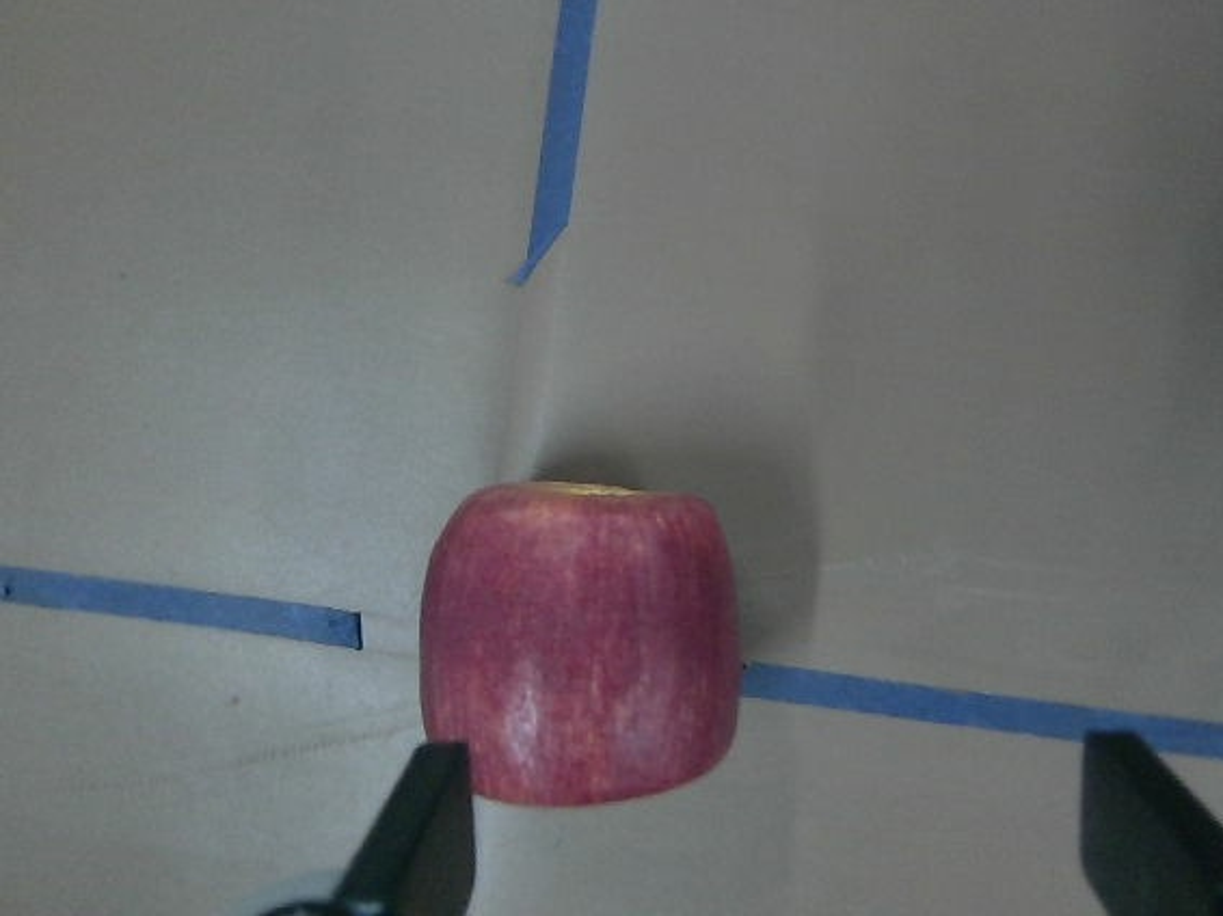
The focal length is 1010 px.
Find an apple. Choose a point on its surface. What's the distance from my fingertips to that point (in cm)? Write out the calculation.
Where the fingertips would meet: pixel (769, 759), depth ≈ 16.0 cm
Apple: pixel (578, 601), depth ≈ 21.6 cm
Forward = object depth - fingertip depth = 21.6 - 16.0 = 5.6 cm
Right of the fingertips ≈ -3.7 cm
Down from the fingertips ≈ -1.4 cm
Distance = √(forward² + right² + down²) = √(5.6² + (-3.7)² + (-1.4)²) = 6.9 cm
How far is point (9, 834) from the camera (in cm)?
28.1
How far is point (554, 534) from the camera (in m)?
0.221
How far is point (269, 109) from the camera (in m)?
0.273
